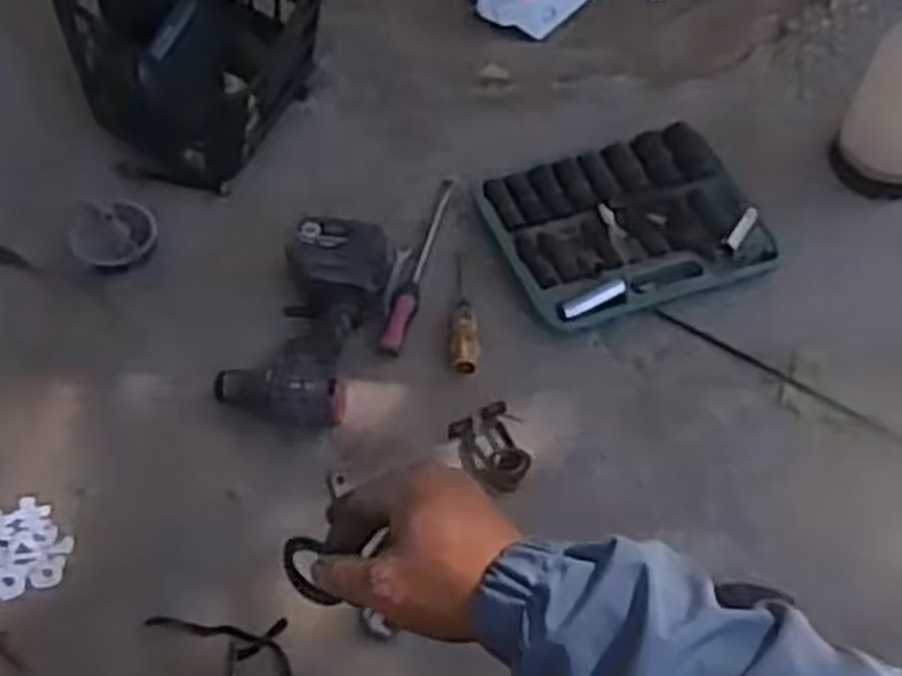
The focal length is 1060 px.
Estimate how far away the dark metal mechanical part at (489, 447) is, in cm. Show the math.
Edge pixels: (472, 412), (513, 492)
Actual size across the view ~ 9.5 cm
Apparent size = sqrt((513 - 472)**2 + (492 - 412)**2) = 90 px
Distance = focal length * actual size / apparent size = 1060 * 9.5 / 90 = 111.9 cm
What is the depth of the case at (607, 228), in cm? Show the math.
Edge pixels: (506, 266), (742, 192)
Actual size across the view ~ 29.7 cm
Apparent size = sqrt((742 - 506)**2 + (266 - 192)**2) = 247 px
Distance = focal length * actual size / apparent size = 1060 * 29.7 / 247 = 127.5 cm
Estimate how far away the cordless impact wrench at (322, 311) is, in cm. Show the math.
Edge pixels: (348, 218), (268, 422)
Actual size across the view ~ 24.2 cm
Apparent size = sqrt((348 - 268)**2 + (422 - 218)**2) = 219 px
Distance = focal length * actual size / apparent size = 1060 * 24.2 / 219 = 117.1 cm
